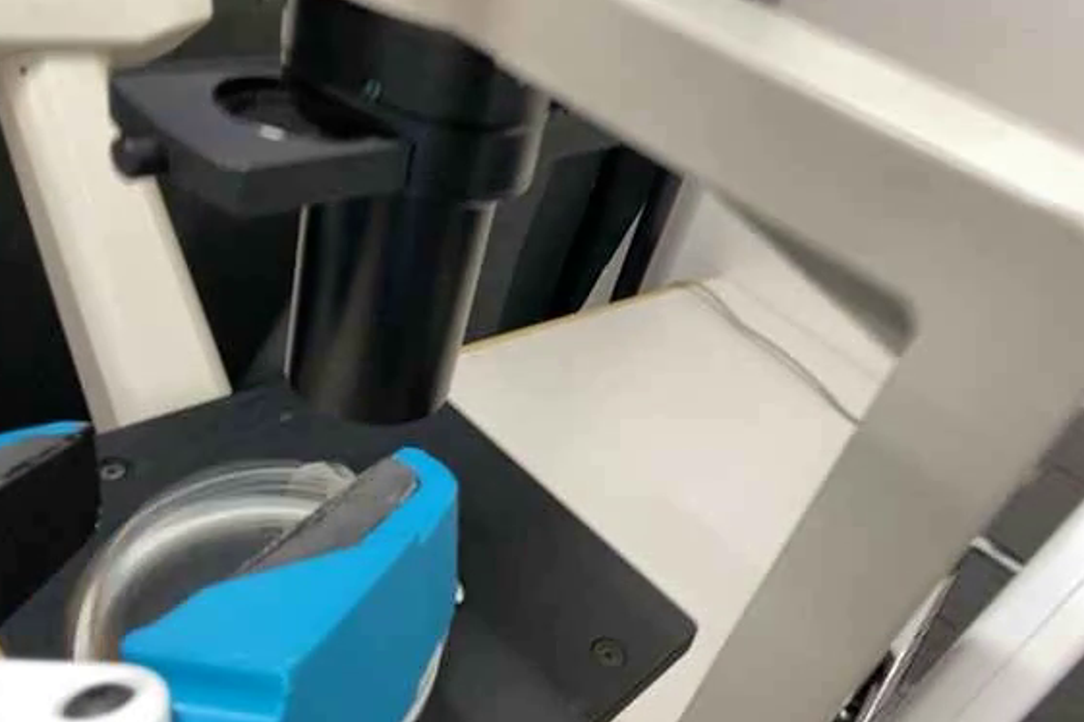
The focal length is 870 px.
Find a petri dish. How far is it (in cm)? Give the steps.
Location: (186, 526)
Edge pixels: (68, 627), (294, 461)
Apparent size = sqrt((294 - 68)^2 + (627 - 461)^2) = 280 px
Physical size ≈ 8.7 cm
Distance = focal length * physical size / apparent size = 870 * 8.7 / 280 = 27.0 cm
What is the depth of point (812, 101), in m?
0.122
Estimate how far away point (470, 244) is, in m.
0.209
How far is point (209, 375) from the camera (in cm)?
34.7
